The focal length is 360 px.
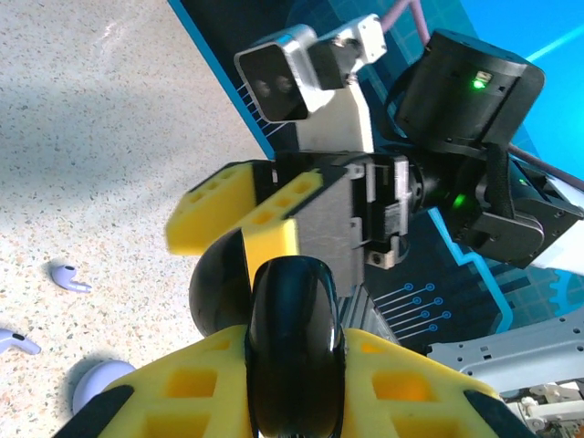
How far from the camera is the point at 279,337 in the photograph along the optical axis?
7.0 cm

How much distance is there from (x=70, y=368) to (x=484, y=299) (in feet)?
2.356

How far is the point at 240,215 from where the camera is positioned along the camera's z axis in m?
0.202

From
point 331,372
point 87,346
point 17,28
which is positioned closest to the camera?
point 331,372

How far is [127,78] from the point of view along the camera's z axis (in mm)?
451

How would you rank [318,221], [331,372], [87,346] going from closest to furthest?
[331,372], [318,221], [87,346]

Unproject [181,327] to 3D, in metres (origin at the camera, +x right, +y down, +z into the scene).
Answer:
(-0.108, 0.106, 0.347)

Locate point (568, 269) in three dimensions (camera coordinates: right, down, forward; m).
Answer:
(0.216, 0.040, 0.274)

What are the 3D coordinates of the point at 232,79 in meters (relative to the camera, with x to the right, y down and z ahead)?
(-0.122, -0.284, 0.726)

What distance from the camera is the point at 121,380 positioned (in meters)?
0.065

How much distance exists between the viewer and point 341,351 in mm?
73

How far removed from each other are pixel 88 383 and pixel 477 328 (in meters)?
0.730

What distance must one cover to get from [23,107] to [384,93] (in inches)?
21.35

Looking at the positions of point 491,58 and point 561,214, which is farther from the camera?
point 561,214

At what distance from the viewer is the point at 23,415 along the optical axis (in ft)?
0.723

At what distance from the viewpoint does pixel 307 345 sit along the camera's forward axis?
0.229 ft

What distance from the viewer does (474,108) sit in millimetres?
207

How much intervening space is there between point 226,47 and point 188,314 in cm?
56.4

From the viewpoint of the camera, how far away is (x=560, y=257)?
0.259m

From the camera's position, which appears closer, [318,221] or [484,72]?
[318,221]

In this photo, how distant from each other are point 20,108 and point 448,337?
0.813 metres

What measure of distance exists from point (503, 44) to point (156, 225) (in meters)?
0.557
